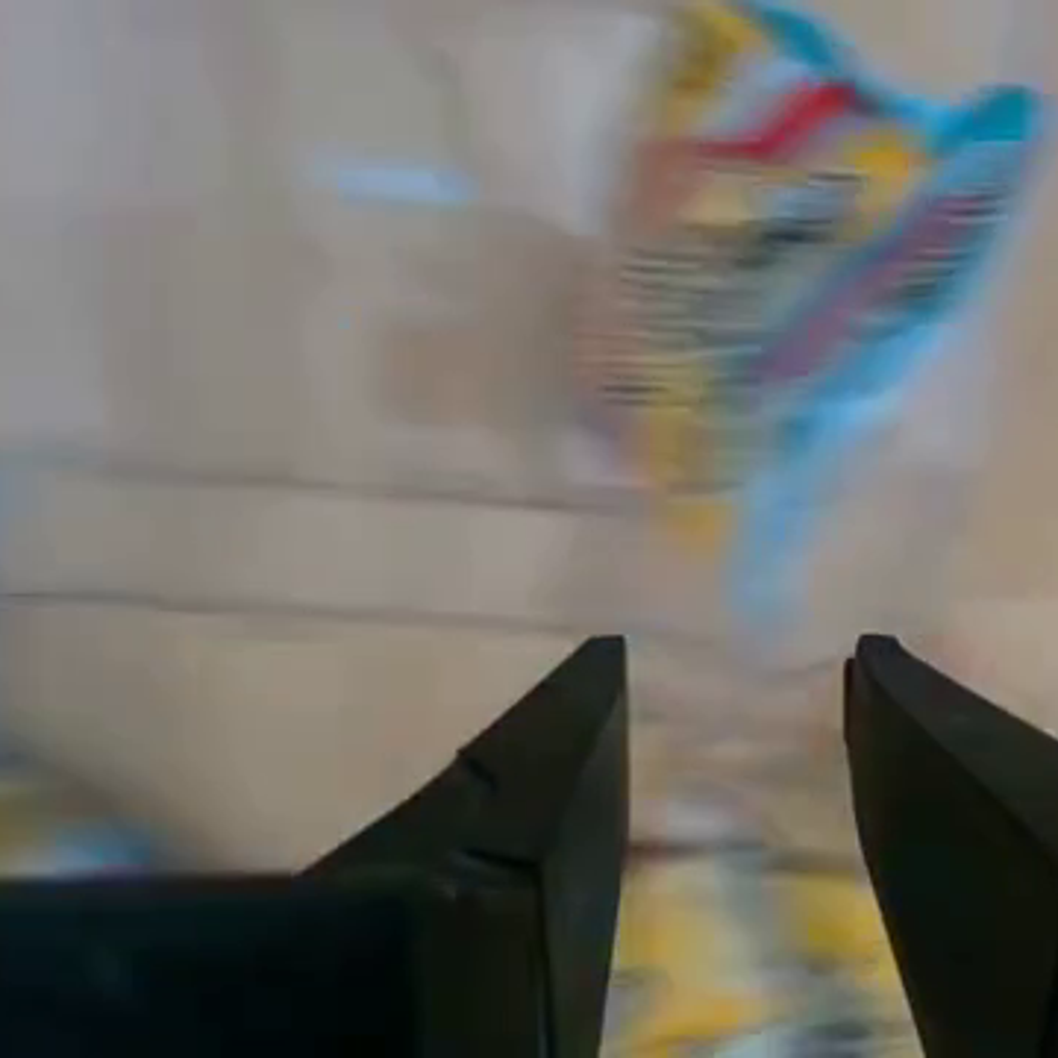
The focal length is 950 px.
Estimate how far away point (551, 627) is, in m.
0.31
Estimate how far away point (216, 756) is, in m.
0.30
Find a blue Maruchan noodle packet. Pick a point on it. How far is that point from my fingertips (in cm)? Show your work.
Where the fingertips would meet: at (759, 694), depth ~ 10.9 cm
Blue Maruchan noodle packet: at (827, 192), depth ~ 28.2 cm
Ahead = object depth - fingertip depth = 28.2 - 10.9 = 17.3 cm
Right of the fingertips ~ 3.7 cm
Down from the fingertips ~ -12.0 cm
Straight-line distance = sqrt(ahead**2 + right**2 + down**2) = sqrt(17.3**2 + 3.7**2 + (-12.0)**2) = 21.4 cm
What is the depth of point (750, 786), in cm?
33.3
